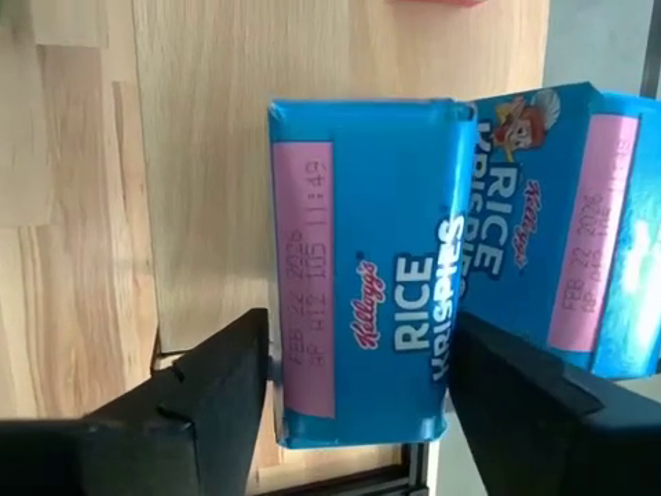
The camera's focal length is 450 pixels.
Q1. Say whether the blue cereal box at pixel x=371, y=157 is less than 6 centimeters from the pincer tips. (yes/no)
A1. yes

